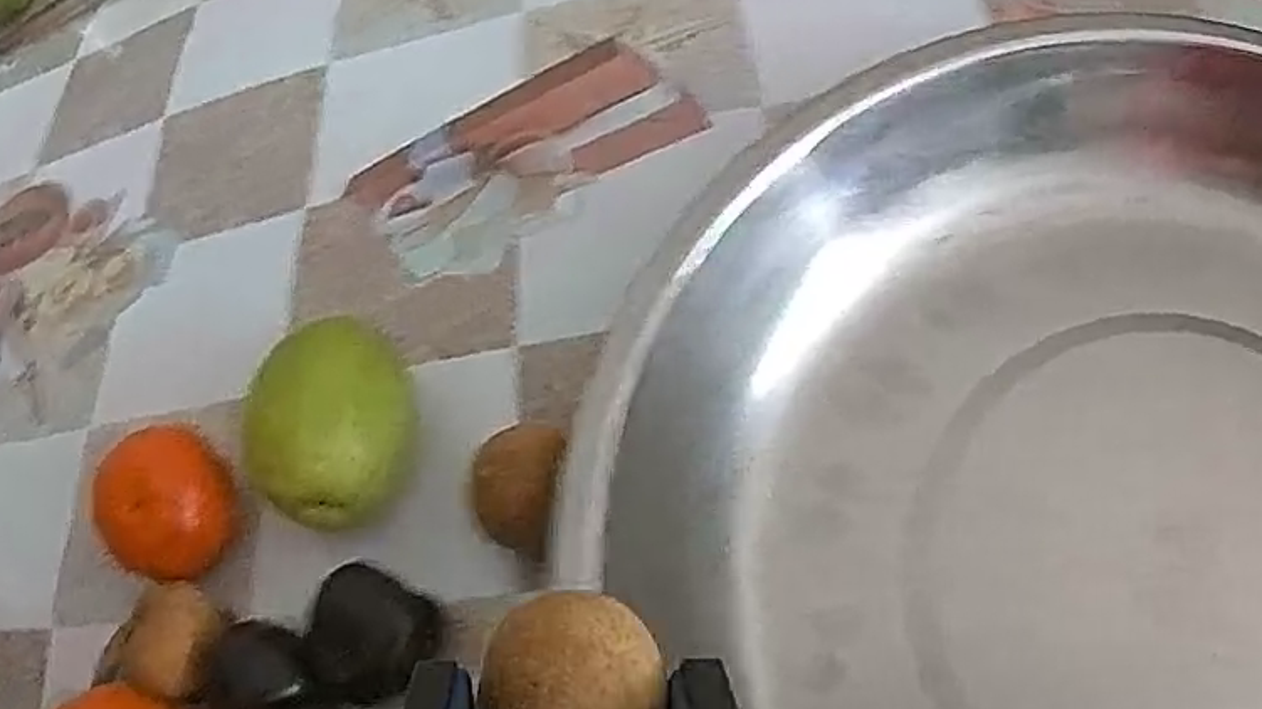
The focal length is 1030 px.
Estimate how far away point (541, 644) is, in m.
0.116
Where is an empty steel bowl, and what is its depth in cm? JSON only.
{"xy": [1148, 484], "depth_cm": 18.4}
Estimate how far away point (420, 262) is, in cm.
26.8
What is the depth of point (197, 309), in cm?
28.9
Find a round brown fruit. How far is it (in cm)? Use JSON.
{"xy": [570, 699], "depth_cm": 11.3}
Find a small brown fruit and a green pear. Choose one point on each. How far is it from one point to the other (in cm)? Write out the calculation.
Small brown fruit: at (520, 484), depth ≈ 20.4 cm
Green pear: at (325, 425), depth ≈ 21.2 cm
Offset across the image ≈ 4.3 cm
Depth offset = 21.2 - 20.4 = 0.8 cm
Straight-line distance = √(offset across the image² + depth offset²) = √(4.3² + 0.8²) = 4.4 cm
